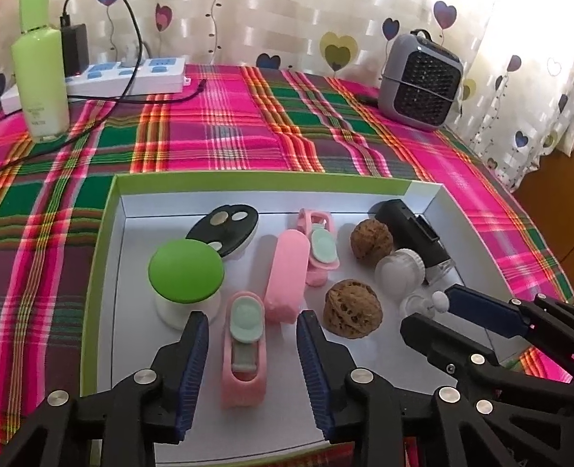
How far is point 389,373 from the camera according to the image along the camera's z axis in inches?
5.56

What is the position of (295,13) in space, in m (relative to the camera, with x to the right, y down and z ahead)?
(0.025, -0.361, 0.394)

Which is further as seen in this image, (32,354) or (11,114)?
(11,114)

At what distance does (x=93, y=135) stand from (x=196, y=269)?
0.200 meters

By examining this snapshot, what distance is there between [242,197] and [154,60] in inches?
11.09

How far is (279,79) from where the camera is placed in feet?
1.306

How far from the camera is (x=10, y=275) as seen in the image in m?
0.119

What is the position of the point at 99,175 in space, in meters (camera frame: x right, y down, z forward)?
(-0.138, -0.045, 0.188)

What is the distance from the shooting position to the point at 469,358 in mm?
100

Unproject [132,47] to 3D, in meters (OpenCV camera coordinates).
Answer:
(-0.242, -0.310, 0.370)

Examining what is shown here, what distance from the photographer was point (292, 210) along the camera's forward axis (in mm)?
198

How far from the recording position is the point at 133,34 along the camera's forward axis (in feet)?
1.159

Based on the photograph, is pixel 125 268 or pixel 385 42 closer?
pixel 125 268

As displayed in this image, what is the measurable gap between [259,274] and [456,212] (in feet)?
0.523

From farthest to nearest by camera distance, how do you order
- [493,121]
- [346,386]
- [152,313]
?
1. [493,121]
2. [152,313]
3. [346,386]

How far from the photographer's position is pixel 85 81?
25.3 centimetres

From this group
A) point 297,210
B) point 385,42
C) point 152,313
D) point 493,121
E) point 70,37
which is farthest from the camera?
point 493,121

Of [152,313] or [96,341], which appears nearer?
[96,341]

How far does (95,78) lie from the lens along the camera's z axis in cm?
26.0

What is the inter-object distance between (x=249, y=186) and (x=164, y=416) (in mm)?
137

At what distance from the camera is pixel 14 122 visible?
0.719 feet

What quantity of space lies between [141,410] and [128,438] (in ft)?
0.037

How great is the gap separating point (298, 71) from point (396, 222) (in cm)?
39.6
